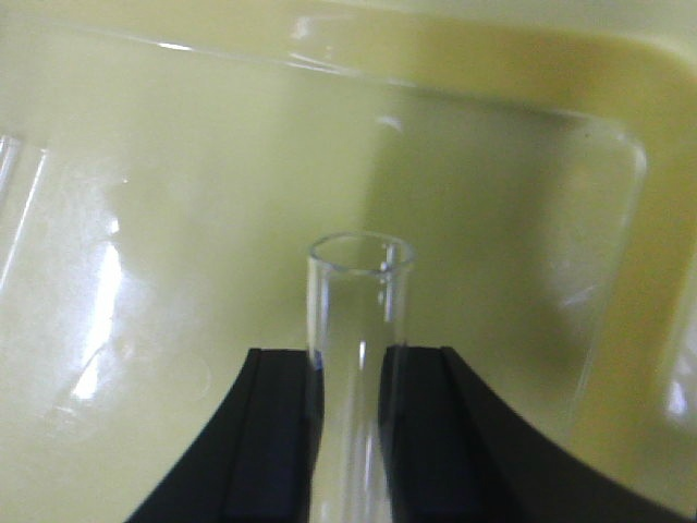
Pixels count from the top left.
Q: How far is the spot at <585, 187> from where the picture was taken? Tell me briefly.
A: The camera sees the spot at <585, 187> at a depth of 5.9in.
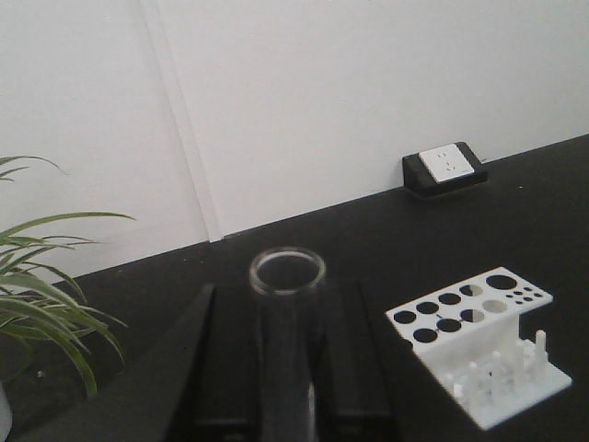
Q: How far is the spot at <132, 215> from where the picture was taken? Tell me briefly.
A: The camera sees the spot at <132, 215> at a depth of 34.7in.
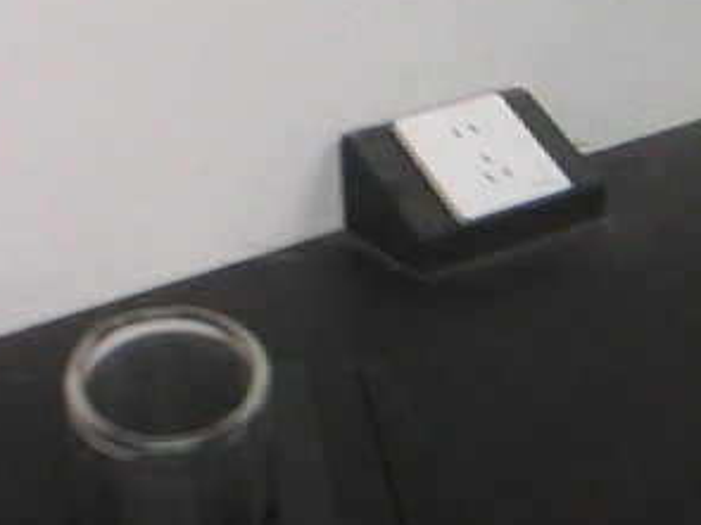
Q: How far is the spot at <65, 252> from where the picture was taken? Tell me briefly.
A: The camera sees the spot at <65, 252> at a depth of 27.7in.
